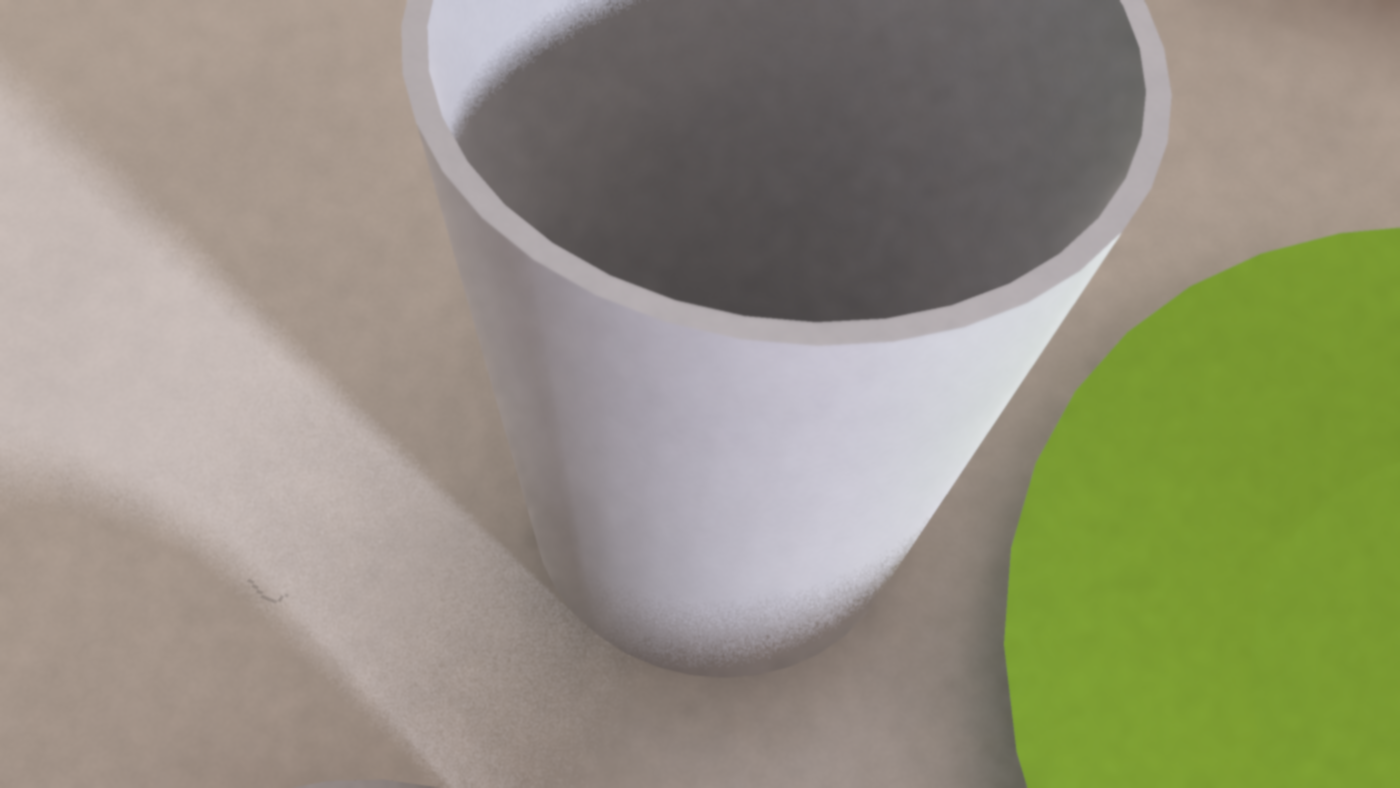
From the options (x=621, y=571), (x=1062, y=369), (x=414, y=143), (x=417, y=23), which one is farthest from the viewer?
(x=414, y=143)

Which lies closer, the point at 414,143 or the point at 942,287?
the point at 942,287

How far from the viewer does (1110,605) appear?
0.259 metres

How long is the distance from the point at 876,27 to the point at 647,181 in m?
0.045

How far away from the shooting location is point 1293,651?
266mm

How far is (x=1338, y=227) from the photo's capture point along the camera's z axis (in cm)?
32.7

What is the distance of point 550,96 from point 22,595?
12.0 centimetres

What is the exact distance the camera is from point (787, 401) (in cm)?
17.4

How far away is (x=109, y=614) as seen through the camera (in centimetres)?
25.9

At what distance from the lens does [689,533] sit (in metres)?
0.209

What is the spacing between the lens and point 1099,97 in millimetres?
202

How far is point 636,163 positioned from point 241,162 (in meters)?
0.104

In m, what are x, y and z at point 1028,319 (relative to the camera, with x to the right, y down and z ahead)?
(0.036, -0.008, 0.174)

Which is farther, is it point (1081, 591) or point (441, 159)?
point (1081, 591)

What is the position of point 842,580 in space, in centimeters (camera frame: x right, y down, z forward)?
(2.1, 2.7, 23.0)

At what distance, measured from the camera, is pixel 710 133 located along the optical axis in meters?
0.252

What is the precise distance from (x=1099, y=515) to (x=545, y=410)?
0.111 meters
